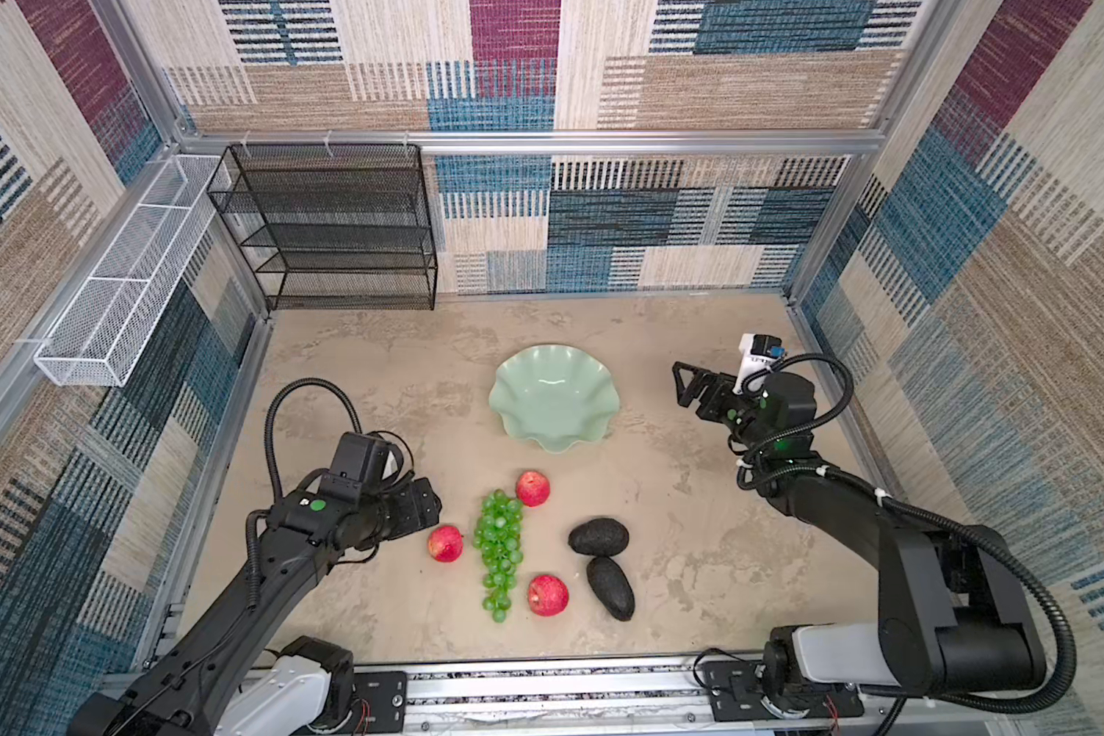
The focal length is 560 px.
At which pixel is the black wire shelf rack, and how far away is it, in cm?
(320, 227), 112.9 cm
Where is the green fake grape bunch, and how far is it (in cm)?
(499, 534), 85.1 cm
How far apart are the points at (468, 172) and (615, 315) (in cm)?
42.9
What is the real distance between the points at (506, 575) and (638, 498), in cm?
26.2
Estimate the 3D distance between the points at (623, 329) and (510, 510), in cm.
48.7
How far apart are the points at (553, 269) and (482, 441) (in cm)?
42.8
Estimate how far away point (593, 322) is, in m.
1.19
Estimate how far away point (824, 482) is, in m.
0.62
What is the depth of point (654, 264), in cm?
122.4
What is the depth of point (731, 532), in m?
0.90
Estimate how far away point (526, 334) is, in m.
1.17
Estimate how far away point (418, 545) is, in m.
0.88
